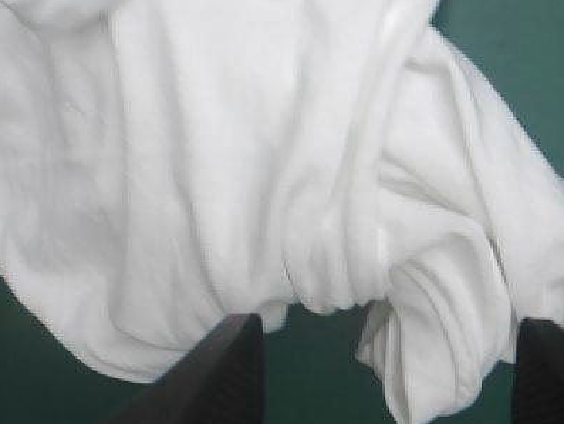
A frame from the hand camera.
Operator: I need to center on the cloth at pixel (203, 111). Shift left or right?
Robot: left
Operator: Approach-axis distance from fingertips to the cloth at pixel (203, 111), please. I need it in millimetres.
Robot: 169
